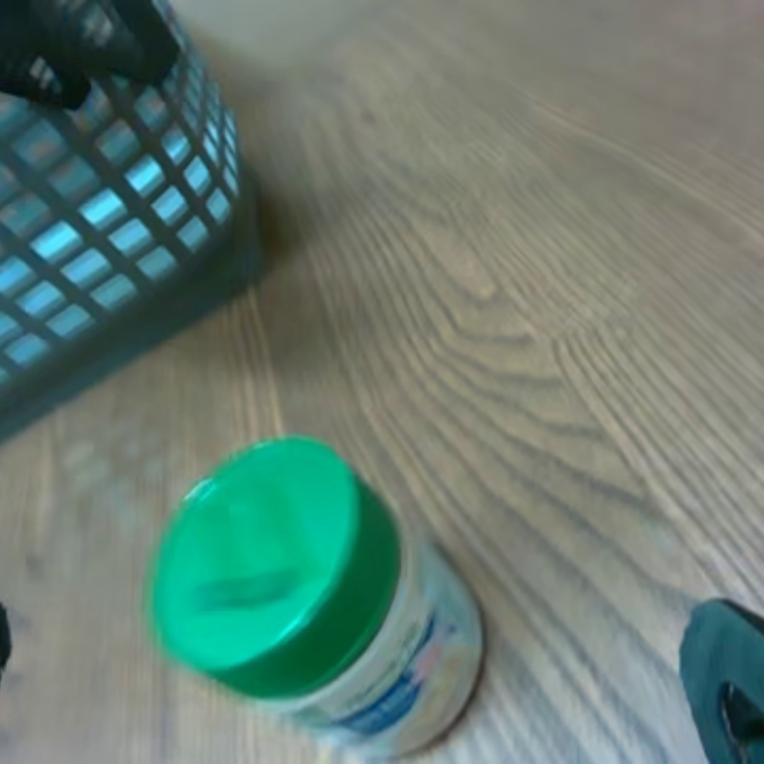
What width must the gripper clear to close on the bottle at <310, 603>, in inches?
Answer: 2.3 inches.
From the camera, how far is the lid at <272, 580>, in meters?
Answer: 0.169 meters.
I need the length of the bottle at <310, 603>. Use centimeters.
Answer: 10.1 centimeters.
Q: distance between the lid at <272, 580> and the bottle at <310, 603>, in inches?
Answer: 0.6 inches.
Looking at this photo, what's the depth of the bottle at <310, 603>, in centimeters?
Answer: 15.9 centimeters.
